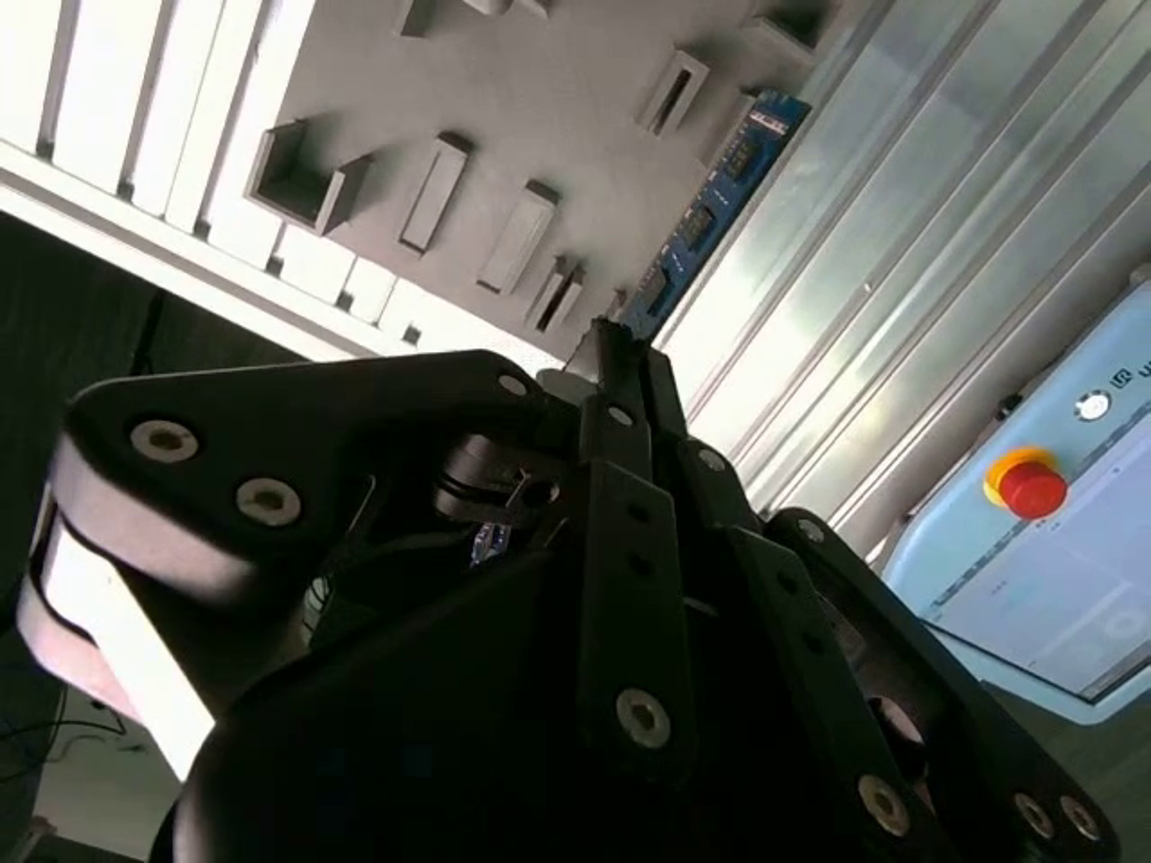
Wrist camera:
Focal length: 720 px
Input: Is the red button at (1033, 489) small enough across to fit a 50mm opening? (Y/N)
Output: Y
Input: Find the distance between the red button at (1033, 489) and the camera. Roughly is fine.
Output: 356mm
